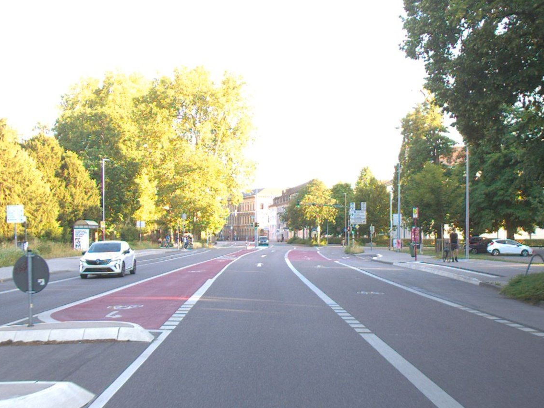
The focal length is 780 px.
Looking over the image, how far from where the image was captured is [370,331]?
12918 millimetres

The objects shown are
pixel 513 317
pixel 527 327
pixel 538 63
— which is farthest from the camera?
pixel 538 63

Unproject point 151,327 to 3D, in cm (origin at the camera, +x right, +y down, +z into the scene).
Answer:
(-205, 202, 1324)

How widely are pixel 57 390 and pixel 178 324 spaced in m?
6.99

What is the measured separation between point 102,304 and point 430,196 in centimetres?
3768

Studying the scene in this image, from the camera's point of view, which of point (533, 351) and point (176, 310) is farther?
point (176, 310)

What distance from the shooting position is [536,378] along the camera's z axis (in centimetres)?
870

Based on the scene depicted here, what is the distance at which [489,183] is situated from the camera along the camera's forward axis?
73.0m

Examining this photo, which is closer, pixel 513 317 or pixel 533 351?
pixel 533 351

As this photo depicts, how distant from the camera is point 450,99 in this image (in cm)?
2539

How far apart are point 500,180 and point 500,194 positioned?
1.21 meters

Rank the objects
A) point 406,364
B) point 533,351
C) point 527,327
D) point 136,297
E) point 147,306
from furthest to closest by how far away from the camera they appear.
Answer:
point 136,297 > point 147,306 > point 527,327 > point 533,351 > point 406,364

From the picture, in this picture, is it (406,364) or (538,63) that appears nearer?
(406,364)

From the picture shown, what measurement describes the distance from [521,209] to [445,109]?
148ft

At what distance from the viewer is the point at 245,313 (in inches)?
629

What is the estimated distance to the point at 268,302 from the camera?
740 inches

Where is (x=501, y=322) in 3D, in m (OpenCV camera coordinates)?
(4.37, 2.16, 14.67)

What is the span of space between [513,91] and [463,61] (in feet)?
6.40

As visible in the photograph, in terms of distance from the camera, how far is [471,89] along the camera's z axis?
27586 mm

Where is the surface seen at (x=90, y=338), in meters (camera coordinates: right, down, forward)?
(-2.67, 1.88, 11.37)

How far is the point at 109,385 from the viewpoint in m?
7.95

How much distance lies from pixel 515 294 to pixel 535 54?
32.5 feet

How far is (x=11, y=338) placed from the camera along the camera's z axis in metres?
11.4
